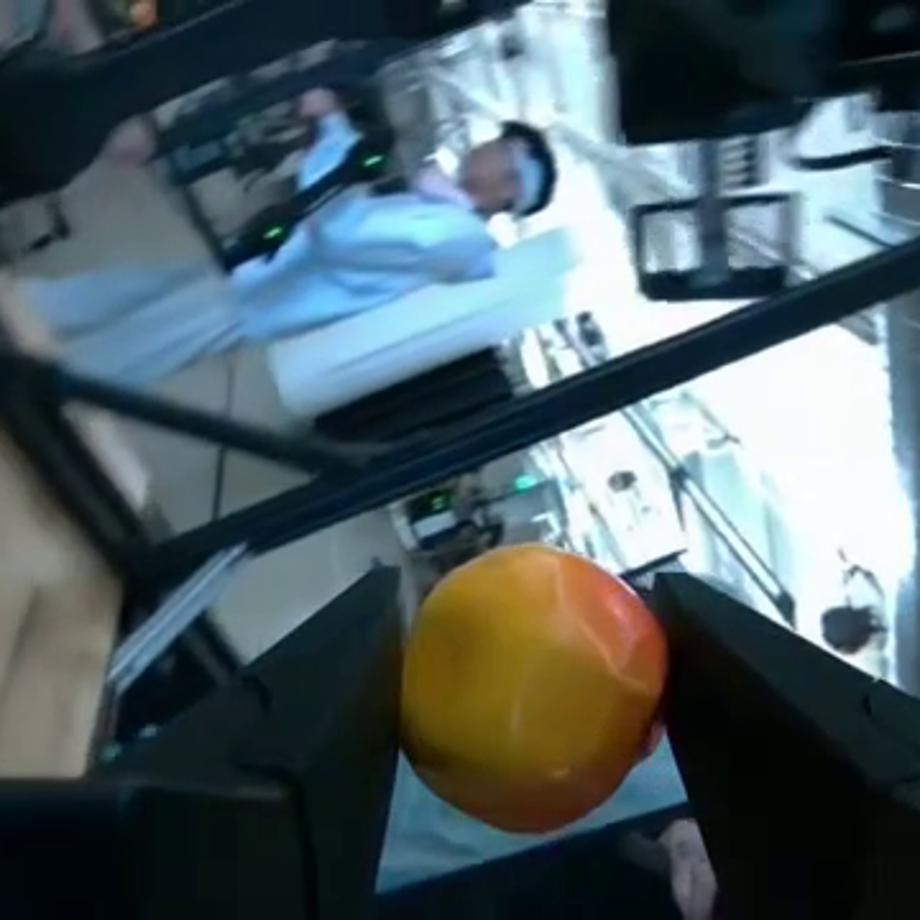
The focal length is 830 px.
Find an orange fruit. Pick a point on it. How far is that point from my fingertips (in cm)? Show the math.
Where the fingertips would meet: at (524, 611), depth ≈ 11.0 cm
Orange fruit: at (535, 660), depth ≈ 9.0 cm
Ahead = object depth - fingertip depth = 9.0 - 11.0 = -2.0 cm
Right of the fingertips ≈ -0.1 cm
Down from the fingertips ≈ 0.2 cm
Straight-line distance = √(ahead² + right² + down²) = √((-2.0)² + (-0.1)² + 0.2²) = 2.0 cm
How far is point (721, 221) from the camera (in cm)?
28.4
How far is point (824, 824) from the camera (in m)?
0.063
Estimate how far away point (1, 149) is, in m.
0.530
